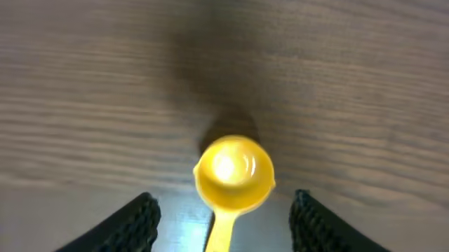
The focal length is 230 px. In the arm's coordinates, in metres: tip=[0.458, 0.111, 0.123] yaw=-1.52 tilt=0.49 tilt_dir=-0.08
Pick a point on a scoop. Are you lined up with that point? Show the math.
Scoop: pixel (233, 173)
Spot straight below the gripper: (216, 168)
Gap right in the picture ≈ 0.016 m
Gap up in the picture ≈ -0.006 m
Picture right, in the arm's axes = (cos(yaw), sin(yaw)) = (cos(-1.52), sin(-1.52)) = (0.051, -0.999)
Picture up, in the arm's axes = (-sin(yaw), cos(yaw)) = (0.999, 0.051)
Move = gap right × picture right + gap up × picture up = 0.016 × (0.051, -0.999) + (-0.006) × (0.999, 0.051) = (-0.005, -0.016) m
Target = tip + move = (0.458, 0.111) + (-0.005, -0.016) = (0.453, 0.095) m
Length of the move = √((-0.005)² + (-0.016)²) = 0.017 m
Lined up (within 0.02 m)? 0.017 < 0.02, so yes
